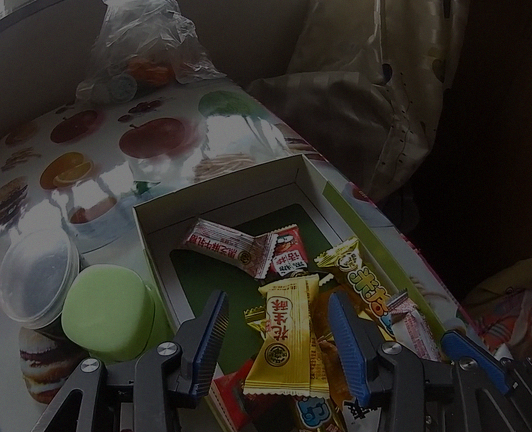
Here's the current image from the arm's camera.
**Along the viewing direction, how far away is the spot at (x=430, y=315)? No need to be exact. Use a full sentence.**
The depth of the spot at (x=430, y=315) is 0.15 m.

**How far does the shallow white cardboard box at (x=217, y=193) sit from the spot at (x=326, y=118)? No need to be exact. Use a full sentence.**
distance from the spot at (x=326, y=118) to the shallow white cardboard box at (x=217, y=193) is roughly 0.39 m

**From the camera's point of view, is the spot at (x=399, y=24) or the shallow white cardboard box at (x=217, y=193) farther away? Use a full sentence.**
Between the spot at (x=399, y=24) and the shallow white cardboard box at (x=217, y=193), the one that lies farther from the camera is the spot at (x=399, y=24).

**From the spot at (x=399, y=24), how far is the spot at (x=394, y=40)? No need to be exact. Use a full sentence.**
The 3D distance between the spot at (x=399, y=24) and the spot at (x=394, y=40) comes to 0.04 m.

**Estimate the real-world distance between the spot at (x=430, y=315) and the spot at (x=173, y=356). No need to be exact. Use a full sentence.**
A straight line from the spot at (x=430, y=315) to the spot at (x=173, y=356) would be 0.16 m long.

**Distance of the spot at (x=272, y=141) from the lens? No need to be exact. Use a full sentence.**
The spot at (x=272, y=141) has a depth from the camera of 0.30 m.

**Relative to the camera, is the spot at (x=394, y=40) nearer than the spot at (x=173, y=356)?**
nope

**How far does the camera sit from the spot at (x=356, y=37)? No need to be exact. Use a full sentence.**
From the viewpoint of this photo, the spot at (x=356, y=37) is 0.50 m away.

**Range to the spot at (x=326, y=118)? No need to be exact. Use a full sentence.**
The spot at (x=326, y=118) sits 0.52 m from the camera.

